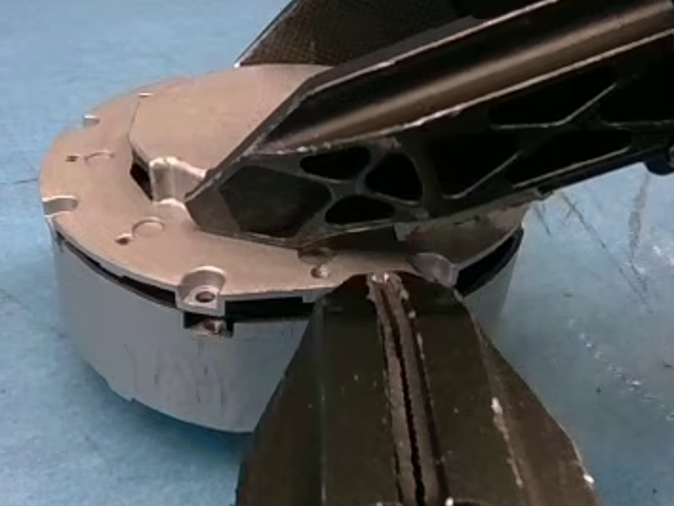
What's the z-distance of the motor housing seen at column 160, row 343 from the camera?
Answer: 115 mm
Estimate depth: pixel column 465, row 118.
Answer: 94 mm
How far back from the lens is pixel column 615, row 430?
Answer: 151 mm
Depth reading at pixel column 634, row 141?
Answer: 99 mm
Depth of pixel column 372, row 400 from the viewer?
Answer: 71 mm
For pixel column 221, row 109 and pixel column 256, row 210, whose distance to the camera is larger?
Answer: pixel column 221, row 109
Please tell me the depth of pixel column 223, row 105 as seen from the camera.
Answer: 135 mm
